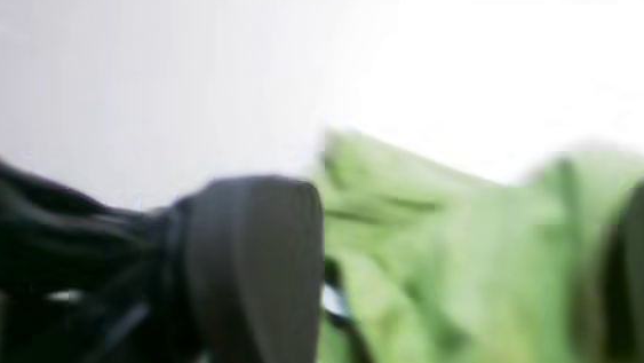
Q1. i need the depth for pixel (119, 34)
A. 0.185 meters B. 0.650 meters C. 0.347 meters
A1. C.

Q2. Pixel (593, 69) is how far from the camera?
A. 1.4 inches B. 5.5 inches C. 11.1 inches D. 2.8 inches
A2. C.

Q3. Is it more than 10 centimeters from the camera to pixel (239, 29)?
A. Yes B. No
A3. A.

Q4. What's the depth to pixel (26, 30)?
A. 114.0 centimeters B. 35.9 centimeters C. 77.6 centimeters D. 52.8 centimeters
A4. B.

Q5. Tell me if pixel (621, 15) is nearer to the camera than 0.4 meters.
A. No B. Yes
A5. B.

